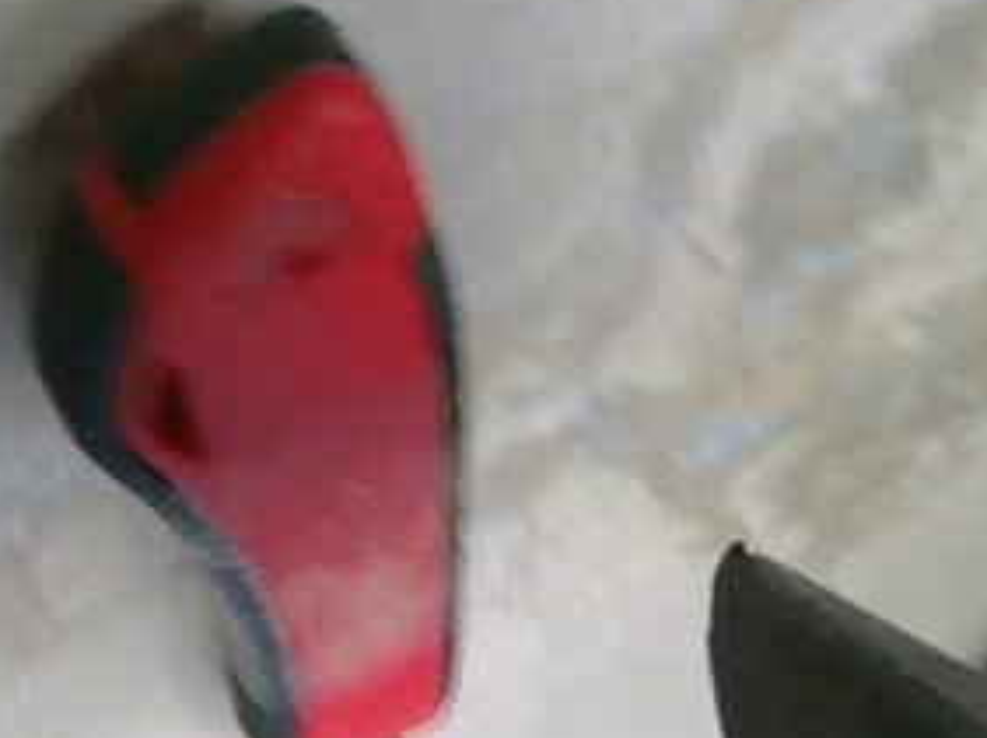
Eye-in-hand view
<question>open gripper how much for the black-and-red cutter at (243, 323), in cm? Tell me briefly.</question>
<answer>To fit around the black-and-red cutter at (243, 323), the fingers should spread 3.5 cm.</answer>
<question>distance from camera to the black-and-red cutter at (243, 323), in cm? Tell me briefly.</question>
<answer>From the lens, the black-and-red cutter at (243, 323) is about 12.1 cm away.</answer>
